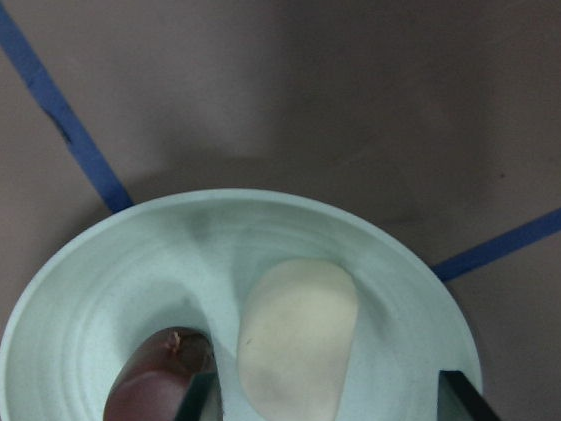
### Taking error as where the robot ended minus where it should be, in image x increasing rightward: if it should be at the brown bun at [152, 399] but ended at the cream bun at [297, 355], is the error positive or negative?
a. negative b. positive
b

### Looking through the camera, which side of the cream bun at [297, 355] does the brown bun at [152, 399] sit on, right or left?
a. right b. left
b

